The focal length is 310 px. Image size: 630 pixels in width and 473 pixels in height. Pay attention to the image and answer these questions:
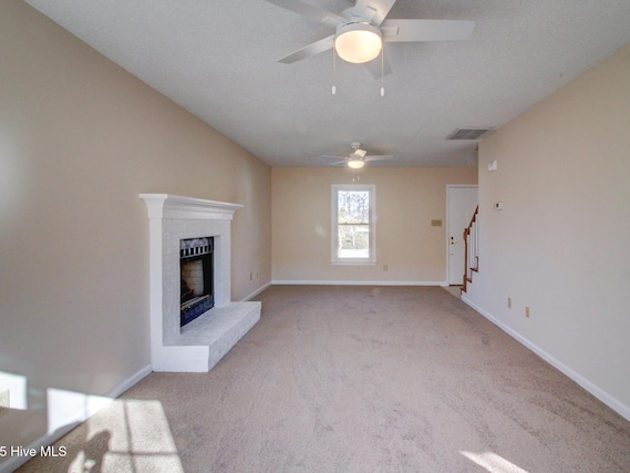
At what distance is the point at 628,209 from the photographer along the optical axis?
2.11 metres

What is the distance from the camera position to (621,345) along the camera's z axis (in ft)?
7.06

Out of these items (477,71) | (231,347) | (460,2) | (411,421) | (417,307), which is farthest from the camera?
(417,307)

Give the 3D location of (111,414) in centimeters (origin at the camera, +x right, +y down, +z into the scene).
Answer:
(-138, 120, 215)

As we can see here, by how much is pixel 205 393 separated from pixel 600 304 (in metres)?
3.08

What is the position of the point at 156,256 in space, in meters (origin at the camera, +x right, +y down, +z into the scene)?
(-1.38, 0.17, 2.76)

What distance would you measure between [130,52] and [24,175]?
113cm

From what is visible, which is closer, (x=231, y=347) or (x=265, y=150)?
(x=231, y=347)

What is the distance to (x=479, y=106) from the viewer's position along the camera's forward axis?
3222mm

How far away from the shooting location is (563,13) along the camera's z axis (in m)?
1.81

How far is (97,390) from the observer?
221 centimetres

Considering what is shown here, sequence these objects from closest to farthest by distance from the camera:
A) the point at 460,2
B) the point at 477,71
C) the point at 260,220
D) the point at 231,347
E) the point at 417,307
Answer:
the point at 460,2 < the point at 477,71 < the point at 231,347 < the point at 417,307 < the point at 260,220

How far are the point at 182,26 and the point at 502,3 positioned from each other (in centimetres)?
188

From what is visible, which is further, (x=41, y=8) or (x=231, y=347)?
(x=231, y=347)

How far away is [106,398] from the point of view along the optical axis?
2277 mm

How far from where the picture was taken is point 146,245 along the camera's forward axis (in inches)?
107

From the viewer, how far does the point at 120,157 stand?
7.97 feet

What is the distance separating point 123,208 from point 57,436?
4.97 feet

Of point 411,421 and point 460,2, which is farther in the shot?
point 411,421

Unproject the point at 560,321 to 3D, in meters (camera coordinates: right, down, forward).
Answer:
(2.21, 0.77, 2.79)

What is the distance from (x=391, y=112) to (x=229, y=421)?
3.22 metres

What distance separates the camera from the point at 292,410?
7.25ft

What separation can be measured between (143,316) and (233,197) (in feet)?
7.78
